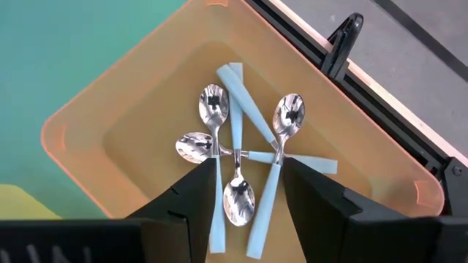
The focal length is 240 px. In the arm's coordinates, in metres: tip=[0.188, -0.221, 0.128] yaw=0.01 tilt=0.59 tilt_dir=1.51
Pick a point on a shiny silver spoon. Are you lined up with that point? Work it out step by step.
Shiny silver spoon: at (194, 145)
Going straight down, the gripper lands at: (238, 179)
Gap right in the image ~ -0.042 m
Gap up in the image ~ 0.031 m
Image right, in the arm's axes = (cos(yaw), sin(yaw)) = (cos(0.01), sin(0.01)) = (1.000, 0.010)
Image up, in the arm's axes = (-sin(yaw), cos(yaw)) = (-0.010, 1.000)
Move = gap right * image right + gap up * image up = -0.042 * (1.000, 0.010) + 0.031 * (-0.010, 1.000) = (-0.042, 0.031) m
New position = tip + move = (0.188, -0.221) + (-0.042, 0.031) = (0.146, -0.190) m
Length of the move = sqrt((-0.042)**2 + 0.031**2) = 0.052 m
Lined up (within 0.02 m)? 0.052 >= 0.02, so no
